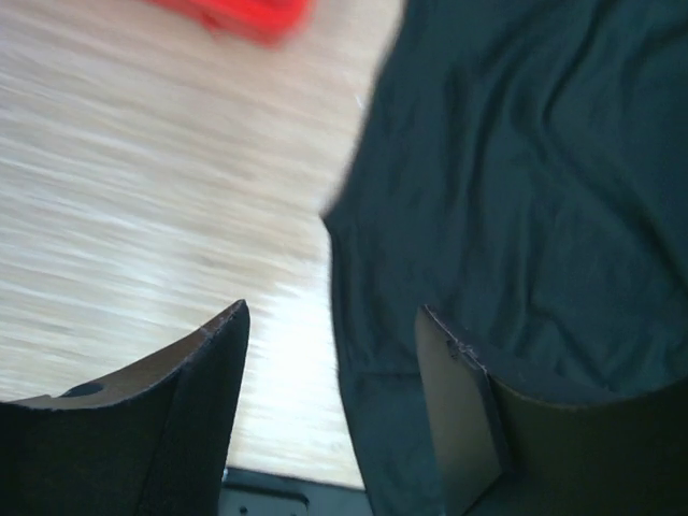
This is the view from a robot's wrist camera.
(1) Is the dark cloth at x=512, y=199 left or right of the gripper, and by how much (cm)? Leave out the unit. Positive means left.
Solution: -13.9
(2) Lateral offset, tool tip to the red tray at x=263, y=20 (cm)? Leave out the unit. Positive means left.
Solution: 3.9
